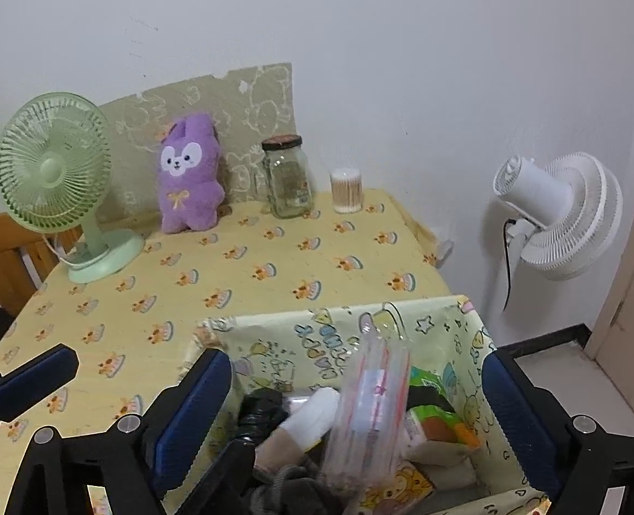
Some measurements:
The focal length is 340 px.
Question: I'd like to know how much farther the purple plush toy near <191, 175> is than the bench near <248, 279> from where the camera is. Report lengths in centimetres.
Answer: 12.1

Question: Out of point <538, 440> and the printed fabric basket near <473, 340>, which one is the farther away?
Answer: printed fabric basket near <473, 340>

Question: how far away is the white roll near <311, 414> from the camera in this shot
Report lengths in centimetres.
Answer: 22.0

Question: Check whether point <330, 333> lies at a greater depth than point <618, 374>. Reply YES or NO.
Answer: NO

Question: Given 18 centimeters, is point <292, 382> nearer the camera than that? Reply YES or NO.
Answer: NO

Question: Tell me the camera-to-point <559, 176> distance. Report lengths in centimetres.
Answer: 56.9

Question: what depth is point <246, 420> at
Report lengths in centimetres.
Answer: 20.4

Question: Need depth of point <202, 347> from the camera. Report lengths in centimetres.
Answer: 21.5

